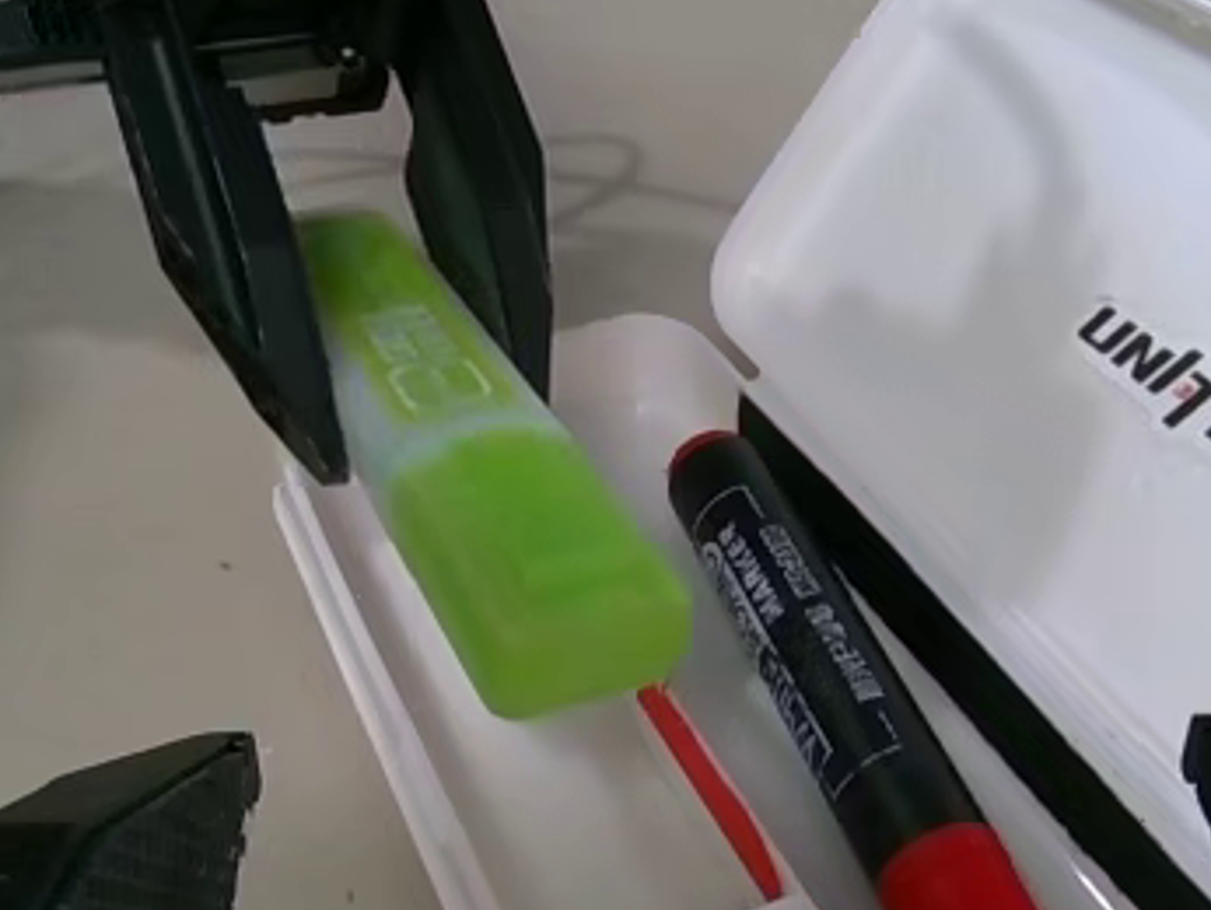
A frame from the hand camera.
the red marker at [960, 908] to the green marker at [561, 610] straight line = 2.5 inches
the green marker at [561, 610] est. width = 1.1 inches
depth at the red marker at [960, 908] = 7.0 inches
